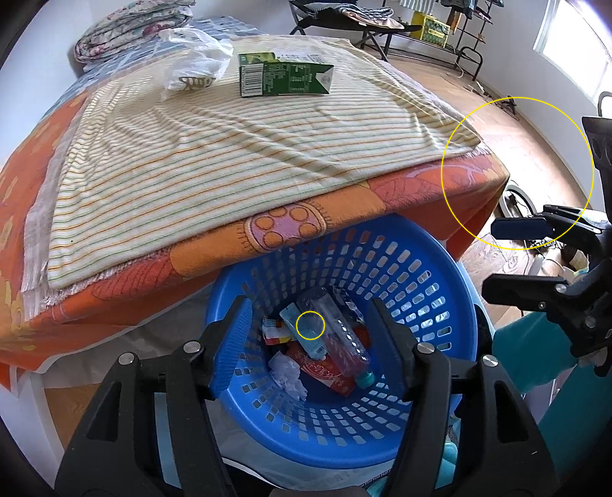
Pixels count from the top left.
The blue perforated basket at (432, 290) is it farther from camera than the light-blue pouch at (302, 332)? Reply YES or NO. NO
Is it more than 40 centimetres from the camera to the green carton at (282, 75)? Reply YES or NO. NO
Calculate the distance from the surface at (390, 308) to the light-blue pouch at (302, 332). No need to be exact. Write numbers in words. Fourteen centimetres
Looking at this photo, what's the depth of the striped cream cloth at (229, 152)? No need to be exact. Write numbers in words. Eighteen centimetres
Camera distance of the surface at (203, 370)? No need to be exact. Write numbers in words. Seven centimetres
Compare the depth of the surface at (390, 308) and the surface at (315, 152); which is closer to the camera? The surface at (315, 152)
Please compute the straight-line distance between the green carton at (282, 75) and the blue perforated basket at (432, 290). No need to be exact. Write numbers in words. Thirty centimetres
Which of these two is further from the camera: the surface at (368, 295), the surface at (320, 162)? The surface at (368, 295)
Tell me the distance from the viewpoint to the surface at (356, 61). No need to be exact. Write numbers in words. Thirty-four centimetres
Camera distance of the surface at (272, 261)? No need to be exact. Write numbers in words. Twenty-six centimetres
